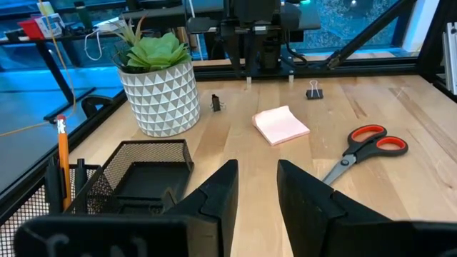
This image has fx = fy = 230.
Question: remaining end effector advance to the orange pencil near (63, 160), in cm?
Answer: 10.5

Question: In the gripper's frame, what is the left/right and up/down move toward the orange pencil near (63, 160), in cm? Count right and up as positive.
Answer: (-17.5, -4.9)

